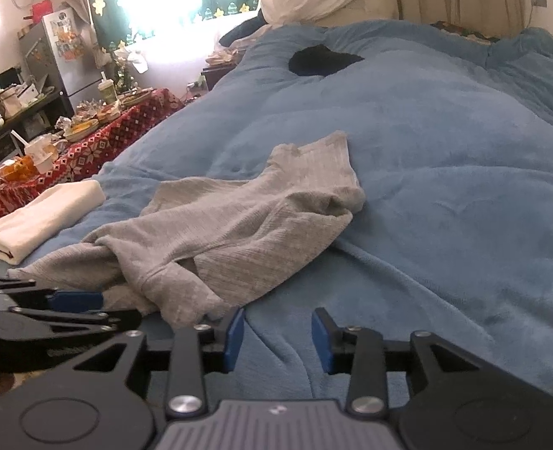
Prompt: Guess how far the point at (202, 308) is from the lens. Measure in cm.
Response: 24

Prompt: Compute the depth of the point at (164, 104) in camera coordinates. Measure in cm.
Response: 177

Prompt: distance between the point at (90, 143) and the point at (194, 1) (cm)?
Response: 163

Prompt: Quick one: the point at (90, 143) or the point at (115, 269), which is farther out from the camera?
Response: point at (90, 143)

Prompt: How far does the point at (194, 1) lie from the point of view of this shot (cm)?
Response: 203

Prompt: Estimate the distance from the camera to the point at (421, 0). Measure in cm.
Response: 127

